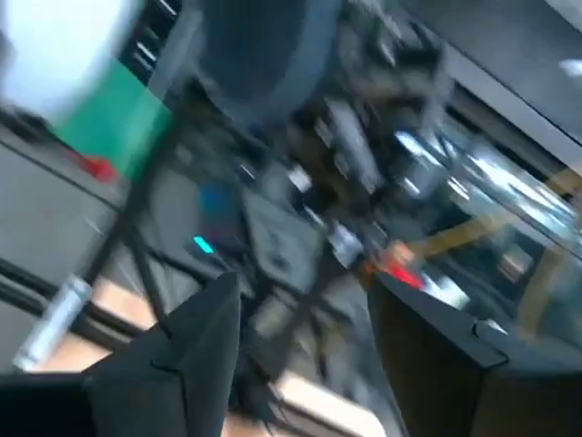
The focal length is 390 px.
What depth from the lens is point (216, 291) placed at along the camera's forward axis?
90 mm

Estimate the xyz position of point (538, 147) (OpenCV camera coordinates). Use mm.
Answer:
(1756, -504, 2866)

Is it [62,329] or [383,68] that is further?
[62,329]

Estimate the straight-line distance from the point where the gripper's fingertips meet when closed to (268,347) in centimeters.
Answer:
65.1

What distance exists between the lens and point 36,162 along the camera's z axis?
2258 mm

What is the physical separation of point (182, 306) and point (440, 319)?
0.051m

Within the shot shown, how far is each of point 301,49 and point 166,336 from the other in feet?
0.672

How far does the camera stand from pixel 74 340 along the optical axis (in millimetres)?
646

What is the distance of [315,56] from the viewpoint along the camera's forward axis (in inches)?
9.30

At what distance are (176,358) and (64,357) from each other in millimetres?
678

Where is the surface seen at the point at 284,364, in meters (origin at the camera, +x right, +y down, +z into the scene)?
(-0.014, 0.273, 0.735)

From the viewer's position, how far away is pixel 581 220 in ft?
10.100

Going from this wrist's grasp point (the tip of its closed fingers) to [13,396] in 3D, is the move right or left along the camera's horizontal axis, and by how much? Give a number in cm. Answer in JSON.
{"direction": "left", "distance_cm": 3.0}

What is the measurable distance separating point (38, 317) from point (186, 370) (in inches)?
27.89

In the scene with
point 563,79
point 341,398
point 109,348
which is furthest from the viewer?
point 563,79

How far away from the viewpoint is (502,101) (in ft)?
9.069

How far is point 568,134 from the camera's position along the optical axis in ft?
9.193

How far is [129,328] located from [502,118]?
9.475 feet

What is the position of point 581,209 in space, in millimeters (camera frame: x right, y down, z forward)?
(2182, -68, 3051)

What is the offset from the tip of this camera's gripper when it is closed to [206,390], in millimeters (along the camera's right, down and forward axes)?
(-20, 13, -39)

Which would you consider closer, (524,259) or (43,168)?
(43,168)

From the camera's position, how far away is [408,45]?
24.7 cm

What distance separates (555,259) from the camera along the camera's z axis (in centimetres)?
317.3

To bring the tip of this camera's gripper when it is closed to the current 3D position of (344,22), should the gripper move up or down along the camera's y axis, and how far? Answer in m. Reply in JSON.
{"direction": "up", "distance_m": 0.139}

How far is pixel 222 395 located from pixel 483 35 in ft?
10.338

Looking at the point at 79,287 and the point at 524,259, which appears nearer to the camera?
the point at 79,287

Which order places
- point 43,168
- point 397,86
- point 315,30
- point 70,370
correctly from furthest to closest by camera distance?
point 43,168 > point 70,370 > point 397,86 > point 315,30
